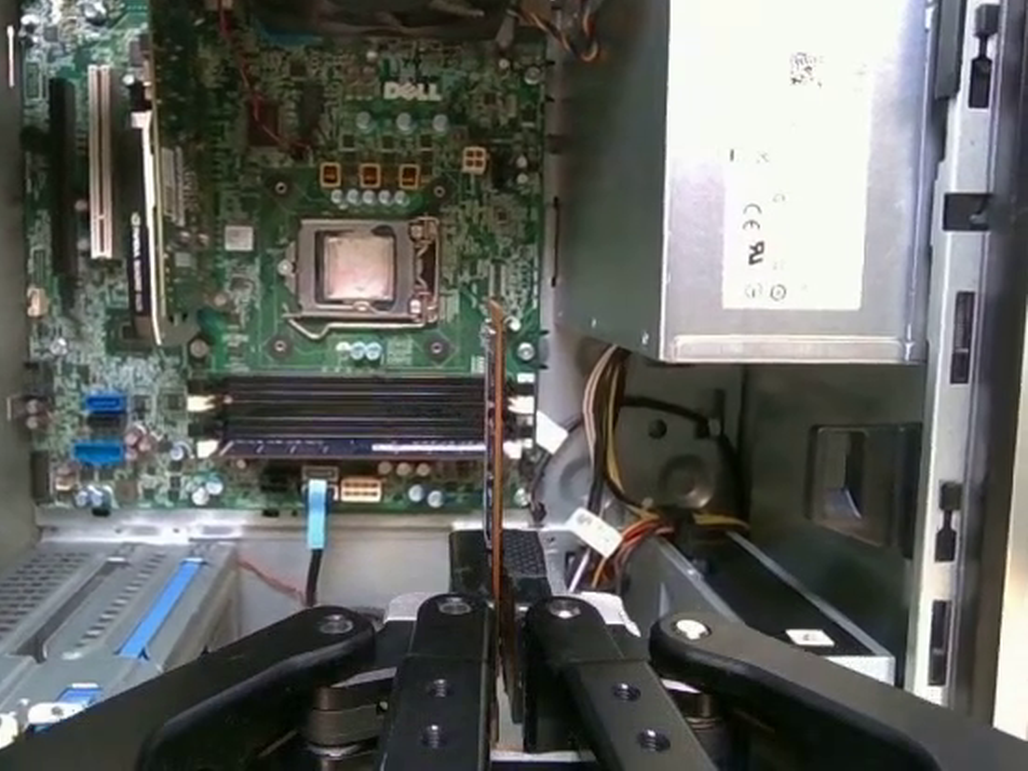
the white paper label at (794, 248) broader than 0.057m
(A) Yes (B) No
B
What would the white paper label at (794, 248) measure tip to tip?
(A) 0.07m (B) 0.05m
A
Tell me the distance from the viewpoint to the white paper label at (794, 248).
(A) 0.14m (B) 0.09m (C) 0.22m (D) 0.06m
C
